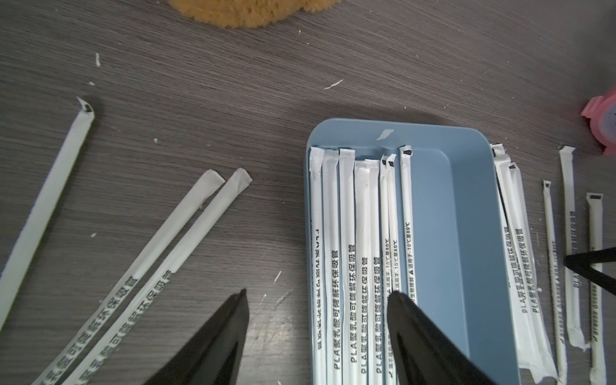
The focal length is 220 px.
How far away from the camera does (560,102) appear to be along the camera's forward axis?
1.045 ft

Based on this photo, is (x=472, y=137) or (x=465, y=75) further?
(x=465, y=75)

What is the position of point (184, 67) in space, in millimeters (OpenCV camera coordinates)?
(-104, -92, 176)

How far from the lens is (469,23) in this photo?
280 mm

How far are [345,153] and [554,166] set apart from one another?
1.057ft

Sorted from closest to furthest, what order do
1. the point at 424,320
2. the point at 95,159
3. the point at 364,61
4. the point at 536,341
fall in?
1. the point at 424,320
2. the point at 95,159
3. the point at 364,61
4. the point at 536,341

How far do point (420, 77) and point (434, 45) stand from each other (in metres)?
0.049

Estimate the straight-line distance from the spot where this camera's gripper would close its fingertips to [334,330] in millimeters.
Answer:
105

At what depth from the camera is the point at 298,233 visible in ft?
0.618

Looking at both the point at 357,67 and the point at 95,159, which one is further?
the point at 357,67

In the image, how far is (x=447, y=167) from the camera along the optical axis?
237mm

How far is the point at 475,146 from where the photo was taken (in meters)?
0.212

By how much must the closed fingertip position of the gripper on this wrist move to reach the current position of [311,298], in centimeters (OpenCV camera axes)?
(-0.1, 3.7, 8.4)

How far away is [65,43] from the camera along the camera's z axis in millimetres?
154

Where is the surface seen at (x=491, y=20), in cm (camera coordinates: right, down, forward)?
(24.7, -21.4, 29.4)

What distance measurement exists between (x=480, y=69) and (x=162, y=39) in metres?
0.355

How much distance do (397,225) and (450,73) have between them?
0.193 m

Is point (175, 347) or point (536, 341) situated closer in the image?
point (175, 347)

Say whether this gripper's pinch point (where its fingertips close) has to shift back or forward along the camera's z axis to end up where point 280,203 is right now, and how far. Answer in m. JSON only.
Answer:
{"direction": "forward", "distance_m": 0.091}

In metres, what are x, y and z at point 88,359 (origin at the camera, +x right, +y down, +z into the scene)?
(-0.146, 0.106, 0.141)

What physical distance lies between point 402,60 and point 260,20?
15.8cm

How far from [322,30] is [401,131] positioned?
12.5 centimetres

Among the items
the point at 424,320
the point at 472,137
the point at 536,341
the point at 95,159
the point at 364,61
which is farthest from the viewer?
the point at 536,341

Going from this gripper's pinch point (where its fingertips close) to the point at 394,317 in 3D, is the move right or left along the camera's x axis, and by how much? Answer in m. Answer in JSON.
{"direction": "right", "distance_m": 0.031}

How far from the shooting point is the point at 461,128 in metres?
0.198

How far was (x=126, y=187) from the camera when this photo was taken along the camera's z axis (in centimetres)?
15.6

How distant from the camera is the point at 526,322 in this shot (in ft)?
0.796
